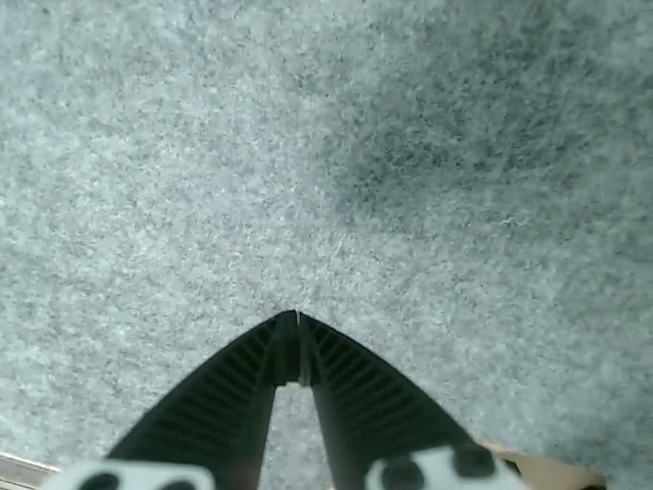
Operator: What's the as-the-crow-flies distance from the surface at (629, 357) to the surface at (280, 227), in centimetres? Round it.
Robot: 15
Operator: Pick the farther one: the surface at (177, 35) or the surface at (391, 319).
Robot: surface at (391, 319)
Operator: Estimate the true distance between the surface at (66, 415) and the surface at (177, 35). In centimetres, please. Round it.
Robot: 16
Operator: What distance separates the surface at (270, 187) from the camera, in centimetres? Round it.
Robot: 16
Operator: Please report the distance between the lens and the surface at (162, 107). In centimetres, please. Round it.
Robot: 15
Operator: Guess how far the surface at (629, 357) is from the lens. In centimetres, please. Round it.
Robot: 19
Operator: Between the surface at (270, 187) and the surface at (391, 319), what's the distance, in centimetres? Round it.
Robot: 7
